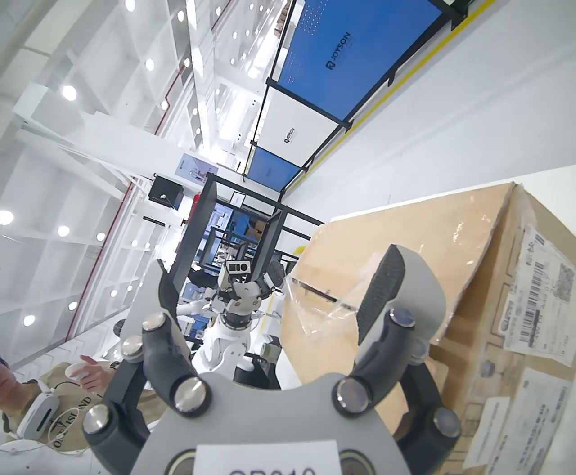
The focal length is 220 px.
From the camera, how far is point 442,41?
1552 millimetres

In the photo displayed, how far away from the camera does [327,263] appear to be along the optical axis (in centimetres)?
33.2

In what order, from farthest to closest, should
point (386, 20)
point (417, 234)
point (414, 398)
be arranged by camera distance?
point (386, 20), point (417, 234), point (414, 398)

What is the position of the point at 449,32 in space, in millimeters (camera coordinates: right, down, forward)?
(1337, -1593, 1511)

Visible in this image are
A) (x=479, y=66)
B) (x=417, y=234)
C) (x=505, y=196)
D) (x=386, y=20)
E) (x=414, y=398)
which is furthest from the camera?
(x=386, y=20)

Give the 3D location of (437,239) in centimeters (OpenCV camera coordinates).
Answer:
(12.7, 0.5, 17.0)

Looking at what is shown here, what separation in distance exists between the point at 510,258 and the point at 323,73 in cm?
276.5

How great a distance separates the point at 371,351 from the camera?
0.07 meters

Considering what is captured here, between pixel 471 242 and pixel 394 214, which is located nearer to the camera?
pixel 471 242

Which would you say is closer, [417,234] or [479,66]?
[417,234]

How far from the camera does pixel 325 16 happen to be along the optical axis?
1733 mm

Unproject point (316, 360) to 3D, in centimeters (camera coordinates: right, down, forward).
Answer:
(4.3, 15.1, 25.6)

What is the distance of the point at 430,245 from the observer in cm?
17.4

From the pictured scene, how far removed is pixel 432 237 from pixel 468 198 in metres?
0.04

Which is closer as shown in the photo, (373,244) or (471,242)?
(471,242)

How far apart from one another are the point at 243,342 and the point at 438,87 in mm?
1974

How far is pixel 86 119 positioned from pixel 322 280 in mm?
4091

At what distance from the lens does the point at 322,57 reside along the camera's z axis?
82.51 inches

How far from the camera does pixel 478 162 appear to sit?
0.93 metres

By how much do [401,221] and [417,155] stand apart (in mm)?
1448

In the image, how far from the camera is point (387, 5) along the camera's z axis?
1.51 meters

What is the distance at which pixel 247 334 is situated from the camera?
476 millimetres

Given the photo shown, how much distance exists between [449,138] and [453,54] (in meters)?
0.81
